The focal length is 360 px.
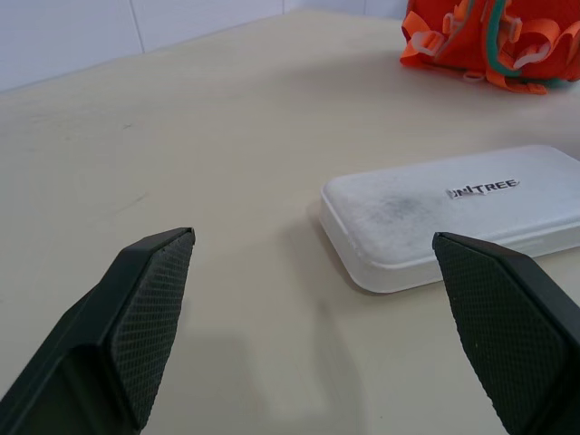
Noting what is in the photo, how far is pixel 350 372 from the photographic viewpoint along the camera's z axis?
0.155 metres

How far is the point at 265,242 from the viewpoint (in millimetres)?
218

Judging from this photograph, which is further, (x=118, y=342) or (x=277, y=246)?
(x=277, y=246)

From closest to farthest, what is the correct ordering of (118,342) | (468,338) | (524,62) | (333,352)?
(118,342) → (468,338) → (333,352) → (524,62)

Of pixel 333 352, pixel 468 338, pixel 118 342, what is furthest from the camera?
pixel 333 352

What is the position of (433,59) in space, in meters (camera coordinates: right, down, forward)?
(0.185, -0.206, 0.454)

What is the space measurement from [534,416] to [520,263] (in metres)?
0.028

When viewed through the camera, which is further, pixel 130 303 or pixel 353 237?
pixel 353 237

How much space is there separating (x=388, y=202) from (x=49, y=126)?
36.0 centimetres

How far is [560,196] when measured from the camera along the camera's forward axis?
201 mm

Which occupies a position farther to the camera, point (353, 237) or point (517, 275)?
point (353, 237)

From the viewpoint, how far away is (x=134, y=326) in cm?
6.5

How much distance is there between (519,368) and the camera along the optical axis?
66 mm

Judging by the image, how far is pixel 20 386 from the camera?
0.052 metres

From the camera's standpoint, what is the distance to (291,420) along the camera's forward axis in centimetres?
14.1

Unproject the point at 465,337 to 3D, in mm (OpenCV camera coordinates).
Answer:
(42, 29, 85)

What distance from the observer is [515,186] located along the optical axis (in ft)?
0.683

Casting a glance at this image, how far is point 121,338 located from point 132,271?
0.014 meters

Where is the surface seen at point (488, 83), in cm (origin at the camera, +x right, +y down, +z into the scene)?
(24.4, -16.7, 43.3)

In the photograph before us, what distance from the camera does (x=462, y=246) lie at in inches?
3.49

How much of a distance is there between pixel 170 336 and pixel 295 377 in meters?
0.088

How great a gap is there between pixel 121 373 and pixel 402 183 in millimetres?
186

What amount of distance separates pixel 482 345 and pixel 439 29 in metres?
0.468
